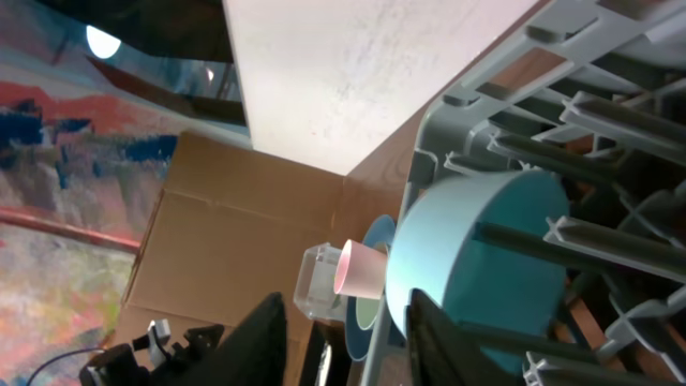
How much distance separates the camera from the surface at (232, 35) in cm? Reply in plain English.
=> Looks like 58.5 centimetres.
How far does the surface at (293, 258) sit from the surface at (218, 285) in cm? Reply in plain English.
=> About 26.6 centimetres, straight-line.
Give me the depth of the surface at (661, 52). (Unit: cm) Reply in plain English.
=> Roughly 16.7 centimetres.
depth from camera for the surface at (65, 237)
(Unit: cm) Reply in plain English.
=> 113.9 centimetres or so.
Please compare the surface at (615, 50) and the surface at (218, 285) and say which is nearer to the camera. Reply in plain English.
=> That would be the surface at (615, 50).
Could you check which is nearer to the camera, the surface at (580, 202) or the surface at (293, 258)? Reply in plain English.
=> The surface at (580, 202).
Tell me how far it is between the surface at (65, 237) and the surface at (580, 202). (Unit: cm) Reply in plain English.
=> approx 141.0 centimetres
